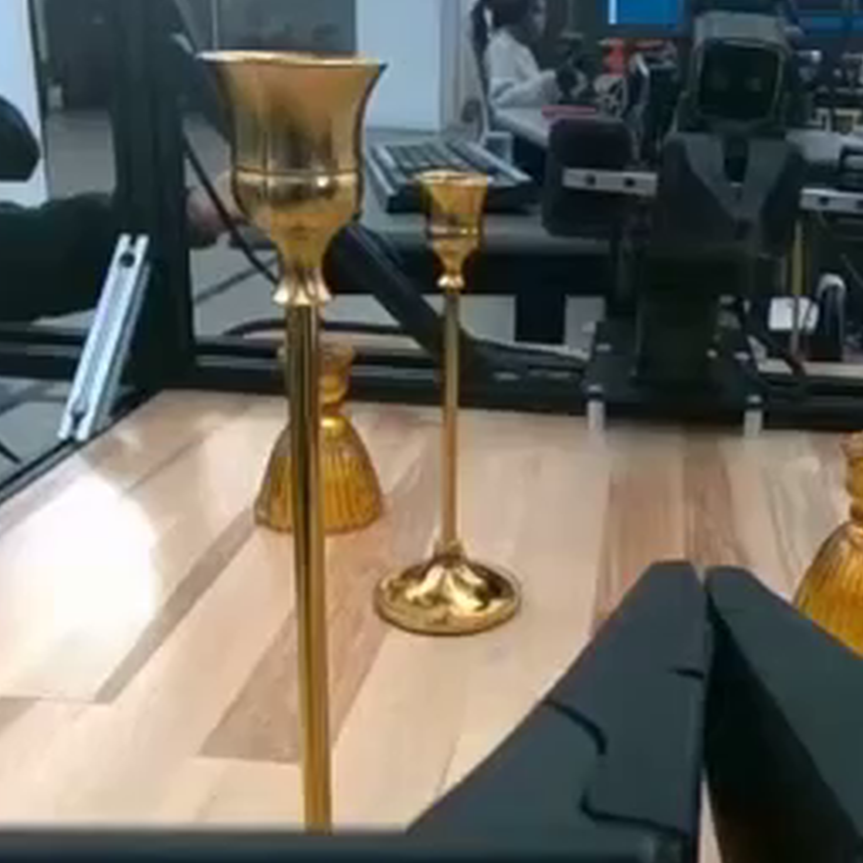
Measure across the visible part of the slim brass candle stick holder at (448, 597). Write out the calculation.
Physical size ≈ 19.6 cm
Edges: (448, 174), (448, 634)
Size in pixels = 634 − 174 = 460 px
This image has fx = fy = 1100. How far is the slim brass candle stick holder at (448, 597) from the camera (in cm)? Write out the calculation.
Depth = focal length × physical size ÷ size in pixels = 1100 × 19.6 ÷ 460 = 46.9 cm
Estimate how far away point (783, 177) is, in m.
0.54
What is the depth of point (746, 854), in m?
0.08
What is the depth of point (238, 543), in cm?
55.1
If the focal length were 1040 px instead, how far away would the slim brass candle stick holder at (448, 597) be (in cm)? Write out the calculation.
Depth = focal length × physical size ÷ size in pixels = 1040 × 19.6 ÷ 460 = 44.3 cm
